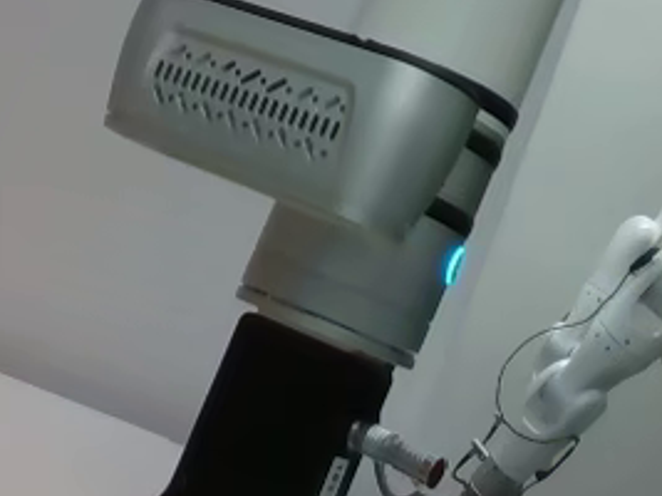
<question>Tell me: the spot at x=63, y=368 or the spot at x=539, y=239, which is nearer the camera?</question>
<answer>The closer one is the spot at x=63, y=368.</answer>
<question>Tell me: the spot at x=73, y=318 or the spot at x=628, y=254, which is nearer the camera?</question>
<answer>The closer one is the spot at x=73, y=318.</answer>
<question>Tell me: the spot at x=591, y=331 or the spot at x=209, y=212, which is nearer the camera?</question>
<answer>The closer one is the spot at x=209, y=212.</answer>
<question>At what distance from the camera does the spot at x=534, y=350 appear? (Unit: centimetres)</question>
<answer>It's 219 cm away.</answer>
